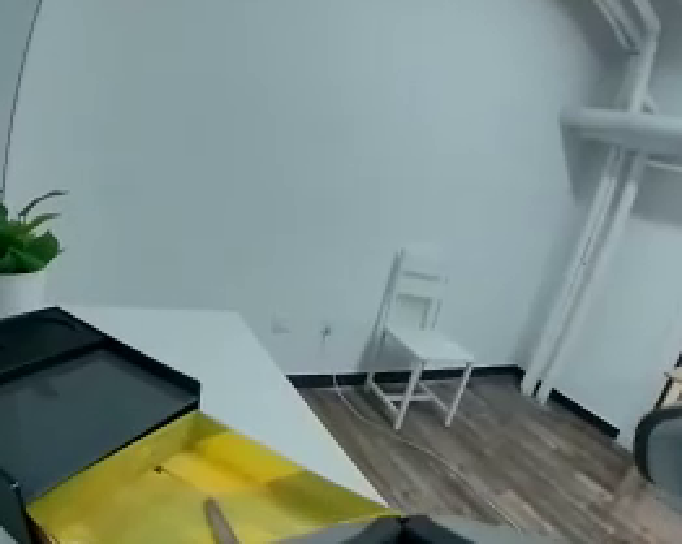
Give me the direct distance from point x=81, y=253 to point x=373, y=285. Give it in m. Format: JSON
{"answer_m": 1.35}
Give me the direct distance from point x=516, y=404 to point x=433, y=448. Give it in m. Format: JSON
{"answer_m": 1.06}
Give me the direct distance from point x=240, y=11 to point x=131, y=97. Give it in m. Format: JSON
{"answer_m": 0.50}
Identify whichever of point x=600, y=475 and point x=240, y=11 lies farther from the camera. Format: JSON
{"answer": "point x=600, y=475"}
I'd like to know which is nearer the camera: point x=373, y=285 or point x=81, y=253. Format: JSON
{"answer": "point x=81, y=253"}
the depth at point x=516, y=404, in m? Format: JSON
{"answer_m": 2.52}
